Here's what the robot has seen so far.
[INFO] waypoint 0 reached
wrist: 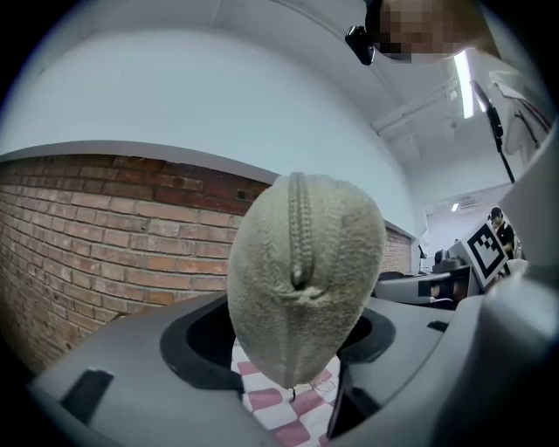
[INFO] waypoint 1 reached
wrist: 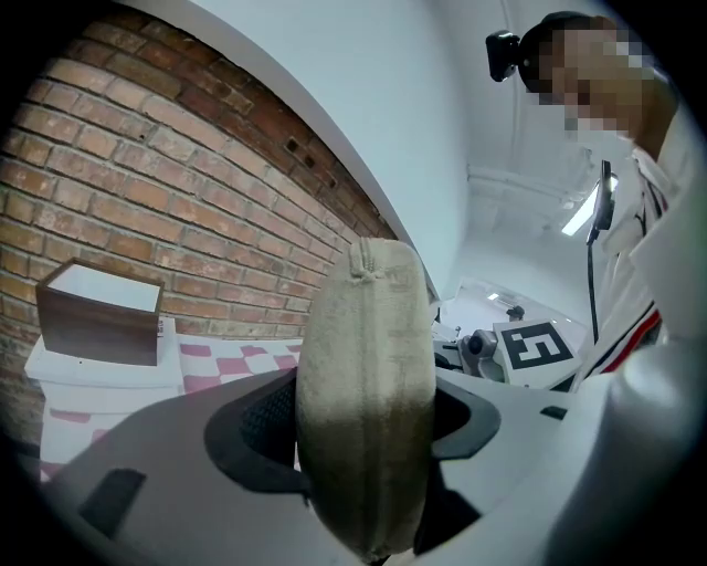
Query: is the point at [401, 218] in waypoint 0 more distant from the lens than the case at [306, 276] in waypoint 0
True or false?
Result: true
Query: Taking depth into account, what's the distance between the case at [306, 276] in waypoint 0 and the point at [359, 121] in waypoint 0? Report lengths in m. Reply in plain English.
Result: The Euclidean distance from the case at [306, 276] in waypoint 0 to the point at [359, 121] in waypoint 0 measures 1.706 meters.
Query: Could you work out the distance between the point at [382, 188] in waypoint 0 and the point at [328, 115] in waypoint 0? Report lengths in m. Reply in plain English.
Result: The actual distance between the point at [382, 188] in waypoint 0 and the point at [328, 115] in waypoint 0 is close to 0.746 meters.
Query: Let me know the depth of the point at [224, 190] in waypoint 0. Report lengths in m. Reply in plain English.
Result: The point at [224, 190] in waypoint 0 is at a depth of 0.486 meters.
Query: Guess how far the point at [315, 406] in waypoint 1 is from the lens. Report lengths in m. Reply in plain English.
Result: Looking through the camera, the point at [315, 406] in waypoint 1 is about 0.073 meters away.
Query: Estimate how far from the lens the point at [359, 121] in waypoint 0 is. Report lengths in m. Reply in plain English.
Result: The image puts the point at [359, 121] in waypoint 0 at a depth of 1.038 meters.
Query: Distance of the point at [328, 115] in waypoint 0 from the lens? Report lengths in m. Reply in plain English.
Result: Along the camera's viewing axis, the point at [328, 115] in waypoint 0 is 0.716 meters out.
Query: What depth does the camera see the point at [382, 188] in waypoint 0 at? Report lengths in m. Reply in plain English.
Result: The point at [382, 188] in waypoint 0 lies at roughly 0.962 meters from the camera.
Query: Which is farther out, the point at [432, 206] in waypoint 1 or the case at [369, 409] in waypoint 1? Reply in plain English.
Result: Between the point at [432, 206] in waypoint 1 and the case at [369, 409] in waypoint 1, the one lying at greater depth is the point at [432, 206] in waypoint 1.
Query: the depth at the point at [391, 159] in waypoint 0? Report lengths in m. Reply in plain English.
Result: The point at [391, 159] in waypoint 0 is at a depth of 1.464 meters.
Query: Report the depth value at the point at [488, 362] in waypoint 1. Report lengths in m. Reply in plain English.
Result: Measured from the camera, the point at [488, 362] in waypoint 1 is 0.116 meters away.
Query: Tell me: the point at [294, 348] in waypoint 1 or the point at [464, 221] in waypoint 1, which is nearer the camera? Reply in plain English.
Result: Of the point at [294, 348] in waypoint 1 and the point at [464, 221] in waypoint 1, nearest the camera position is the point at [294, 348] in waypoint 1.
